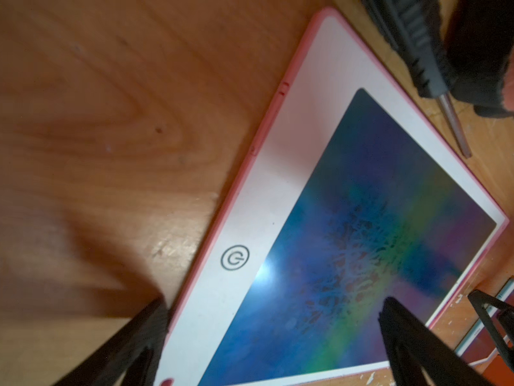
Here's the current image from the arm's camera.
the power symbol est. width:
1.4 cm
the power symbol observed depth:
9.5 cm
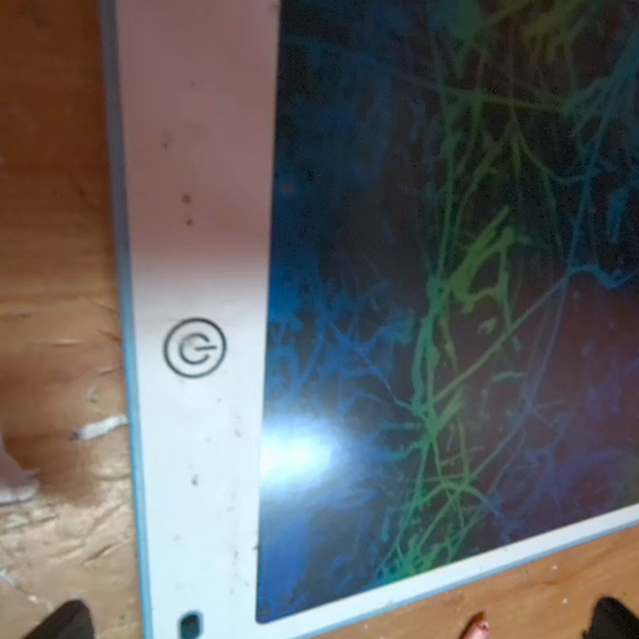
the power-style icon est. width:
1.3 cm
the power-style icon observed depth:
10.5 cm
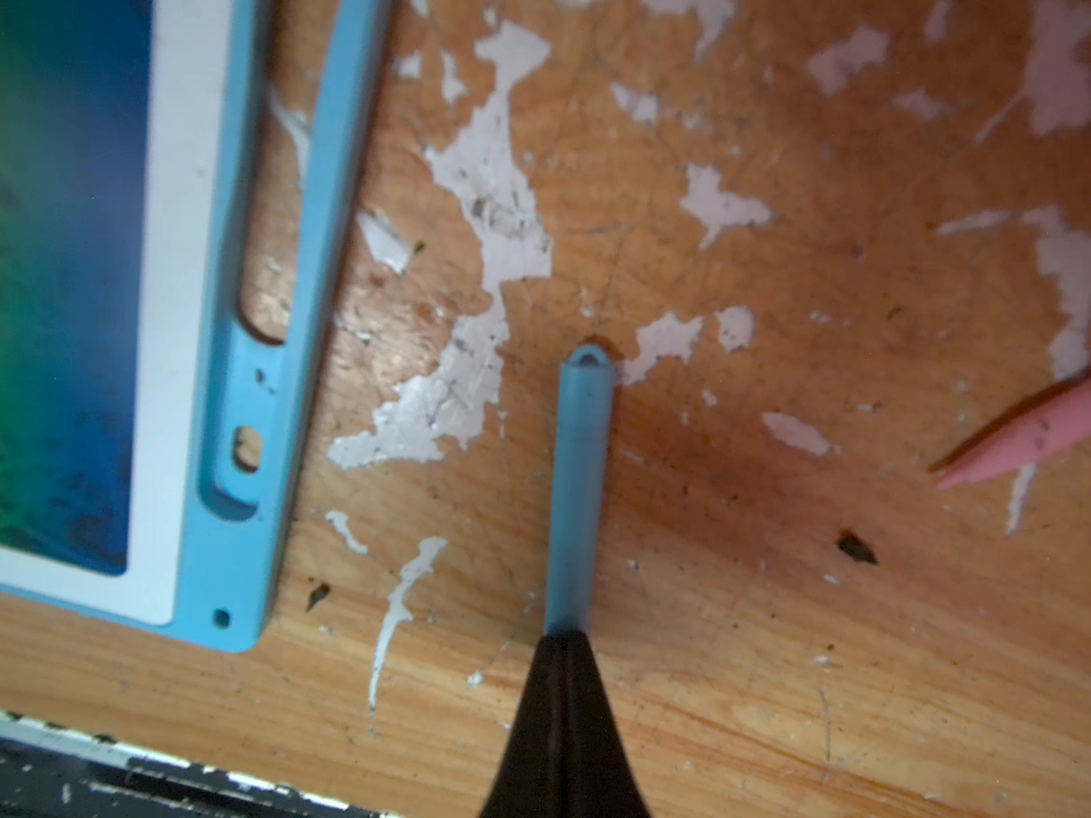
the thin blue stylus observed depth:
8.1 cm
